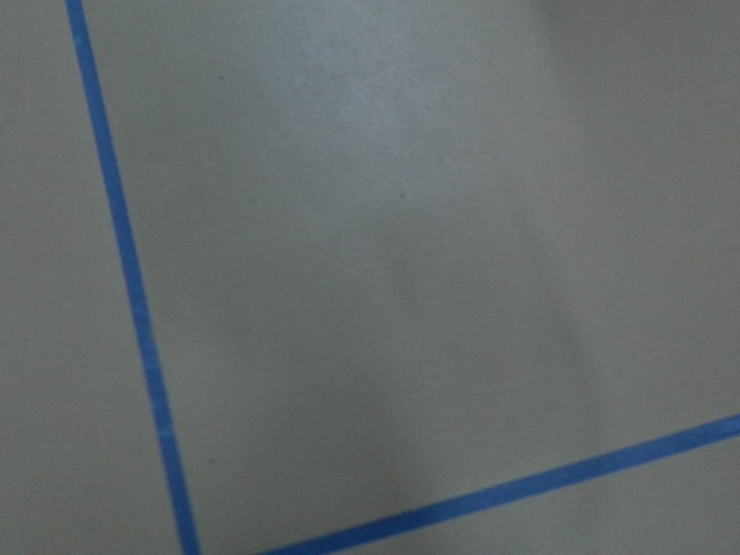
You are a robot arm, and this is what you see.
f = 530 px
- 3D distance between the spot at <21, 516> and the spot at <35, 387>: 69 millimetres
- 3D distance between the spot at <43, 88> and the spot at <309, 352>: 226 millimetres
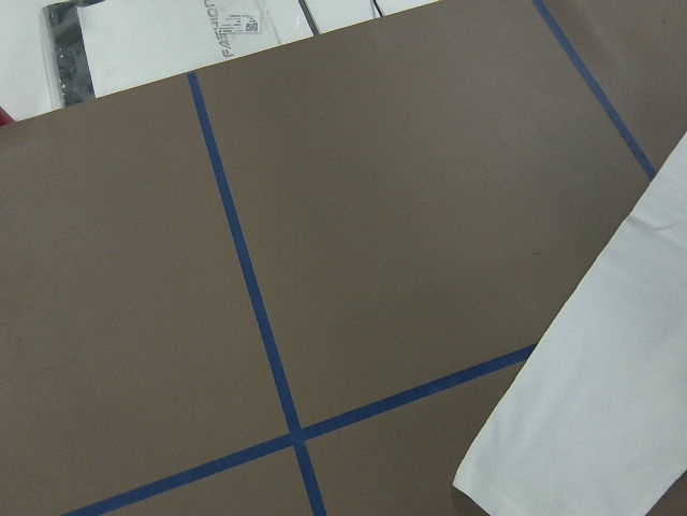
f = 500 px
- 3D distance between the spot at <371, 241> and the spot at <366, 94>: 170 millimetres
- 3D distance between the spot at <335, 156> and the spot at <522, 188>: 187 millimetres
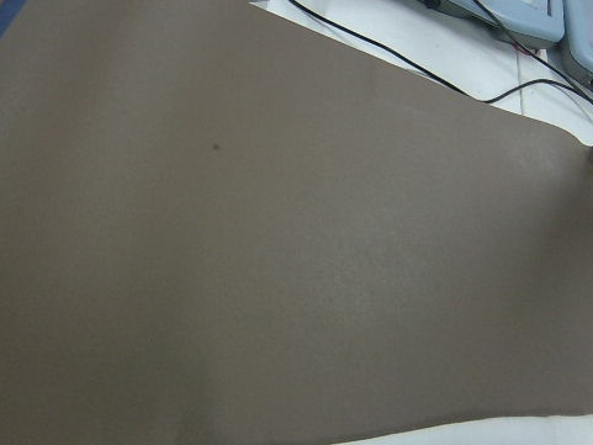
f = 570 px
- 3D distance between the spot at <375, 49> and the spot at <276, 86>: 261 millimetres
- 3D distance between the spot at <94, 175> and the spot at <46, 15>: 100 millimetres
